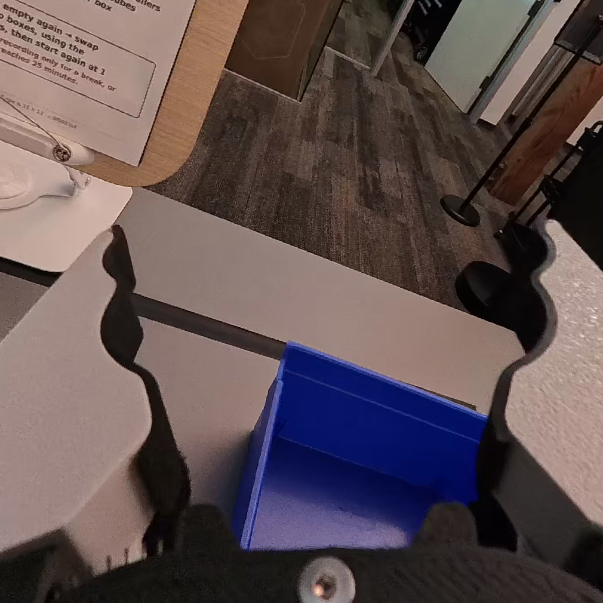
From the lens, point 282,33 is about 242.8 cm away.
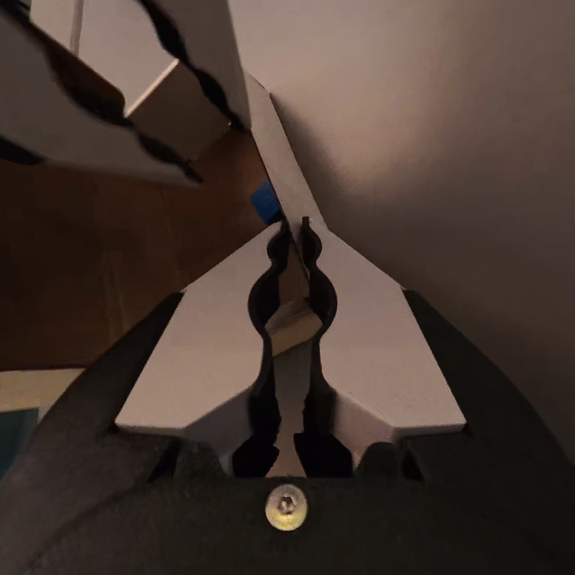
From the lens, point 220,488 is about 5.5 cm away.
